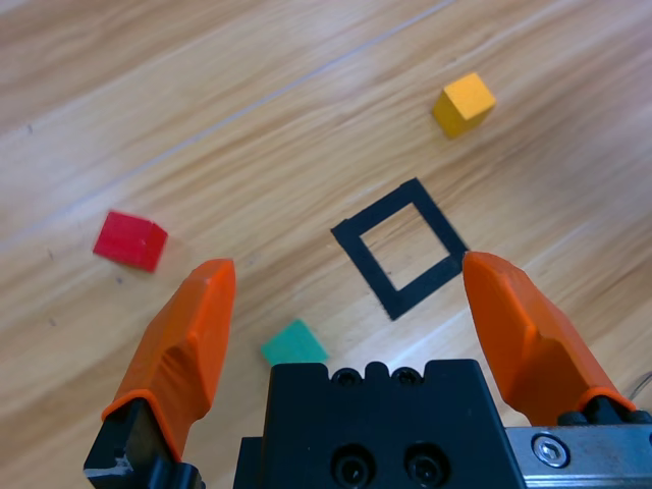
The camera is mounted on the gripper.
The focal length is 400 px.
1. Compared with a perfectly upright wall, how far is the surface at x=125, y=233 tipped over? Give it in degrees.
89 degrees
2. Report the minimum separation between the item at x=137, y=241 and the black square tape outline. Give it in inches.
6 inches
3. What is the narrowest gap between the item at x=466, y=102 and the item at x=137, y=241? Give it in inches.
11 inches
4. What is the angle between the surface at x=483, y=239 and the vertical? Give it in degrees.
90 degrees
